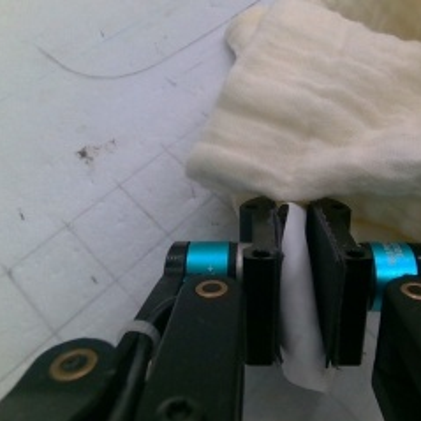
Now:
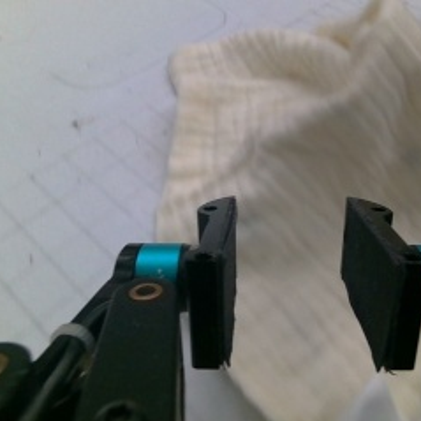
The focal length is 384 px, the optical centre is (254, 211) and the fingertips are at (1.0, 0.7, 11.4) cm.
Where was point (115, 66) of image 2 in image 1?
[146, 35]
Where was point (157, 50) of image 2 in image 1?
[214, 5]
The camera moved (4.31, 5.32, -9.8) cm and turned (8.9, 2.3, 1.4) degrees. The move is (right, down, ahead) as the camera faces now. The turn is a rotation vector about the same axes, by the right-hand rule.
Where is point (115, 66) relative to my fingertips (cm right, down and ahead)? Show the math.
In image 1: (146, 35)
Lens distortion: small
With the camera's turn undone = (146, 35) rotated by (-8.9, -2.3, -1.4) degrees = (132, 104)
Shift in y = 104 - 66 = 38 px
Pixels from centre = 104 - 211 = -107 px
Depth = (focal length × move down - pixels from centre × move ahead) / shift = (384 × 5.32 - (-107) × (-9.8)) / 38 = (2042.88 - 1048.6) / 38 = 994.28 / 38 = 26.2 cm
Right of the camera ≈ -9.5 cm
Down from the camera ≈ -10.0 cm
From the fingertips = (right, down, depth) - fingertips = (-9.5, -10.0, 26.2) - (1.0, 0.7, 11.4) = (-10.5, -10.7, 14.8) cm
Between the fingers? no
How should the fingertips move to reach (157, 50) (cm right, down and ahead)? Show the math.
In image 1: (214, 5)
Lens distortion: small
With the camera's turn undone = (214, 5) rotated by (-8.9, -2.3, -1.4) degrees = (197, 77)
Shift in x = 197 - 157 = 40 px
Pixels from centre = 197 - 254 = -57 px
Depth = (focal length × move right - pixels from centre × move ahead) / shift = (384 × 4.31 - (-57) × (-9.8)) / 40 = (1655.04 - 558.6) / 40 = 1096.44 / 40 = 27.4 cm
Right of the camera = (x - centre x) × depth / focal length = (157 - 254) × 27.4 / 384 = -6.9 cm
Down from the camera = (y - centre y) × depth / focal length = (50 - 211) × 27.4 / 384 = -11.5 cm
From the fingertips = (right, down, depth) - fingertips = (-6.9, -11.5, 27.4) - (1.0, 0.7, 11.4) = (-7.9, -12.2, 16.0) cm
Between the fingers? no
